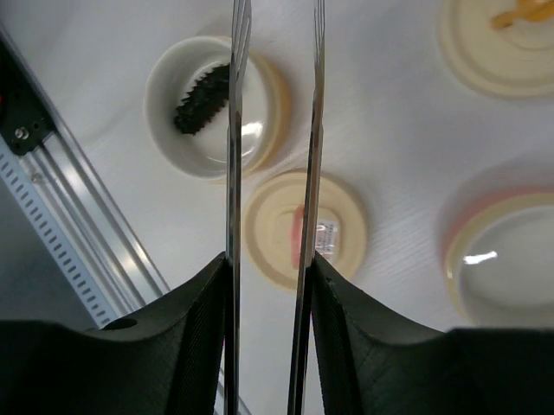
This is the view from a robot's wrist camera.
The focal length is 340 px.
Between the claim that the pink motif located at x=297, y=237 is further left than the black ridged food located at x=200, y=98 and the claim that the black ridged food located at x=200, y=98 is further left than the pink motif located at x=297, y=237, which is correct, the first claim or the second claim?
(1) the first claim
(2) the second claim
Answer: 2
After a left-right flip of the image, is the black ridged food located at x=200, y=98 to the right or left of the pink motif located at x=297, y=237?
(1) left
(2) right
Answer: 2
